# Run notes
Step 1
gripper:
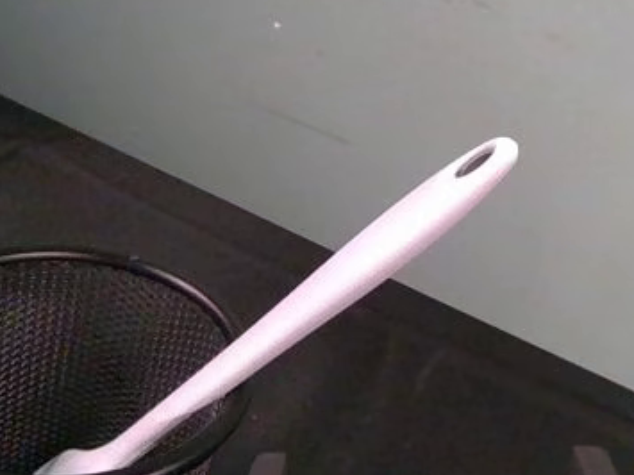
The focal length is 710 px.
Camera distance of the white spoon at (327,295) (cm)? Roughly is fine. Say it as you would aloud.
seventeen centimetres
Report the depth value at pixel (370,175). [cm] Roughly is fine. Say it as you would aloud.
seventy-six centimetres
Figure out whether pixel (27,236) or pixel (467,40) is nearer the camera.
pixel (27,236)
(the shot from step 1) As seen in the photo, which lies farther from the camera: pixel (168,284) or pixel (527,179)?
pixel (527,179)
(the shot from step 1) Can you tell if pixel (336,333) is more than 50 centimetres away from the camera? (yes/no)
no
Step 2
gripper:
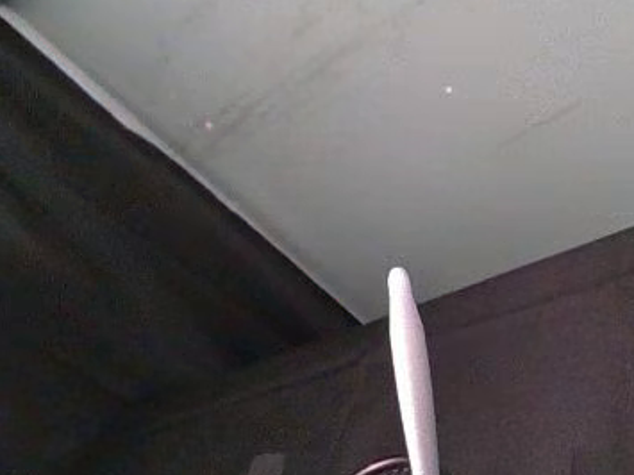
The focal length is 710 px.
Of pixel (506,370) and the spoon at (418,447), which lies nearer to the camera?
the spoon at (418,447)
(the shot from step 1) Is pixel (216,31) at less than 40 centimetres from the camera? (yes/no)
no
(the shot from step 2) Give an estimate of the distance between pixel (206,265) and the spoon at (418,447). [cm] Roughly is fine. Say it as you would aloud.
eighty-seven centimetres
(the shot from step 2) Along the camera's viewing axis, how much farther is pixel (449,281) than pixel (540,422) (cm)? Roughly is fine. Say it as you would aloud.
sixty-two centimetres
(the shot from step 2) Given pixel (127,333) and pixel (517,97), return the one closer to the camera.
pixel (517,97)
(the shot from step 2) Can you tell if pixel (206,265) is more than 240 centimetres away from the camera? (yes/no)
no
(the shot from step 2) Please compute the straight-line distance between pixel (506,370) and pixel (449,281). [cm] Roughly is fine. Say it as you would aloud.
fifty-eight centimetres
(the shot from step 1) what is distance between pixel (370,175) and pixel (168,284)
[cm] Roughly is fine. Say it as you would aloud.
fifty-six centimetres
